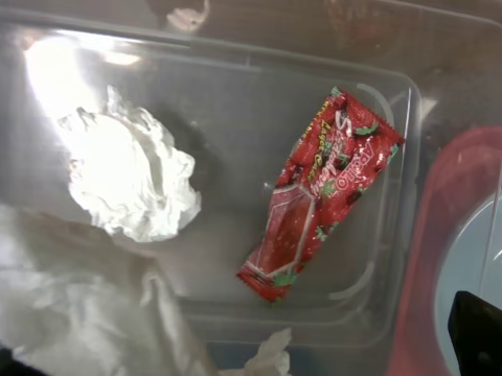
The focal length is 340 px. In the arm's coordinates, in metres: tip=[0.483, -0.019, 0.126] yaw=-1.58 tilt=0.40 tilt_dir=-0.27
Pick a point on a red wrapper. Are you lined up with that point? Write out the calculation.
Red wrapper: at (347, 146)
Spot straight below the gripper: (269, 230)
Offset right in the picture ≈ 0.048 m
Offset up in the picture ≈ 0.052 m
Picture right, in the arm's axes = (cos(yaw), sin(yaw)) = (cos(-1.58), sin(-1.58)) = (-0.009, -1.000)
Picture up, in the arm's axes = (-sin(yaw), cos(yaw)) = (1.000, -0.009)
Move = offset right × picture right + offset up × picture up = 0.048 × (-0.009, -1.000) + 0.052 × (1.000, -0.009) = (0.052, -0.048) m
Goal = tip + move = (0.483, -0.019) + (0.052, -0.048) = (0.535, -0.067) m
Length of the move = √(0.052² + (-0.048)²) = 0.071 m
Lined up (within 0.02 m)? 0.071 ≥ 0.02, so no
